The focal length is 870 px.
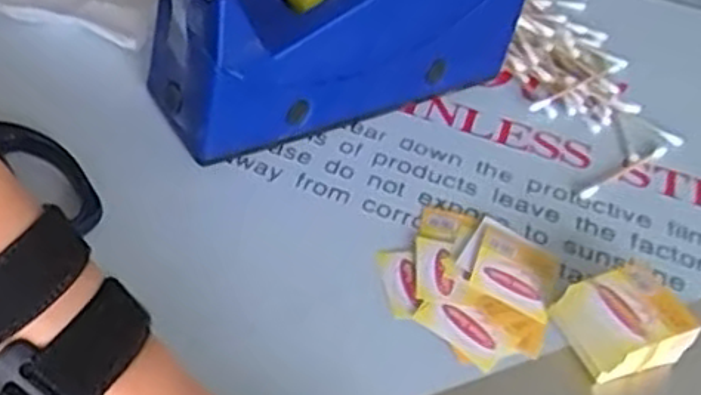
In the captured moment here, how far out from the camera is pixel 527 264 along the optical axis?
45.5 centimetres

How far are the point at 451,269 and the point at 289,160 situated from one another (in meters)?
0.106

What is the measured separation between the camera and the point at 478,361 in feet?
1.335

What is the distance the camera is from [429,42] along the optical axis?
0.489 m

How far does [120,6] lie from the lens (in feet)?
1.716

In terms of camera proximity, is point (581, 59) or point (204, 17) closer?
point (204, 17)

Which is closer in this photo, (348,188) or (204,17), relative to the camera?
(204,17)

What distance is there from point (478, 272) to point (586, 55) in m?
0.204

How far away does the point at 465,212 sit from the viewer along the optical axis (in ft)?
1.551

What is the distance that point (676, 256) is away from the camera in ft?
1.585

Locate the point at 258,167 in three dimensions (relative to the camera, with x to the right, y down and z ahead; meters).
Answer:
(-0.050, -0.016, 0.468)

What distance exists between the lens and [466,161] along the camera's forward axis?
19.69 inches

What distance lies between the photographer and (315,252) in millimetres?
439

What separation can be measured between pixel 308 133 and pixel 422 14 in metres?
0.087

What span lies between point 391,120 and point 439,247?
0.312 feet

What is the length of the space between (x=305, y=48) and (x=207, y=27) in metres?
0.052

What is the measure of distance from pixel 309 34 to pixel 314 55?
0.017 m

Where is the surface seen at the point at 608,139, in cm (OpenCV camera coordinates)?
(14.5, -3.4, 53.8)

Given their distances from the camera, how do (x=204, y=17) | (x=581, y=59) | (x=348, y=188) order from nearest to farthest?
(x=204, y=17)
(x=348, y=188)
(x=581, y=59)

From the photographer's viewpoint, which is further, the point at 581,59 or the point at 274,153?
the point at 581,59

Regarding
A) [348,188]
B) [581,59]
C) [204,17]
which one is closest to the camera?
[204,17]

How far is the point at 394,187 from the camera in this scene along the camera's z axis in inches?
18.83

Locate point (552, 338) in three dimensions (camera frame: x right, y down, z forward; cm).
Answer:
(9.1, 6.5, 42.6)
